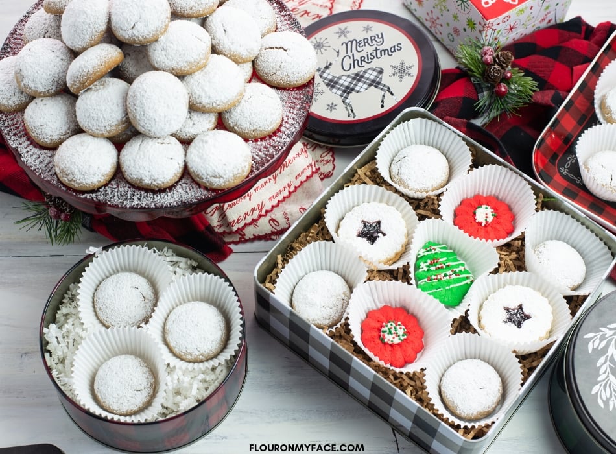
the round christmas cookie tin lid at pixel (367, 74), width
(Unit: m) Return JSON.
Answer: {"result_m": 0.139}
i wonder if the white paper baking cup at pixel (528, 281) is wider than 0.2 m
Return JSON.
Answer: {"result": false}
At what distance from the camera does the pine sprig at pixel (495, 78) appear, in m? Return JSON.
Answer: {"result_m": 0.903}
